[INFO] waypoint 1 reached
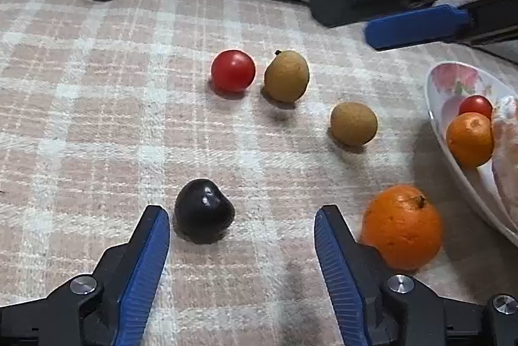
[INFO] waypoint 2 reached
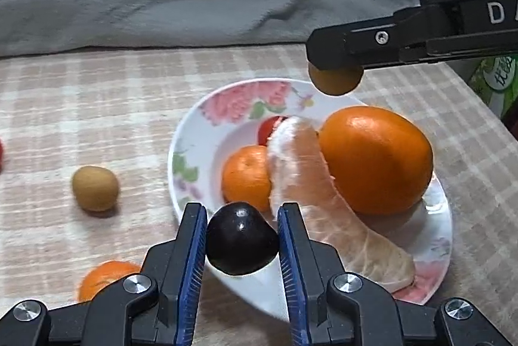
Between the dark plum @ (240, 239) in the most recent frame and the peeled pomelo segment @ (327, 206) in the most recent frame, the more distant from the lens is the peeled pomelo segment.
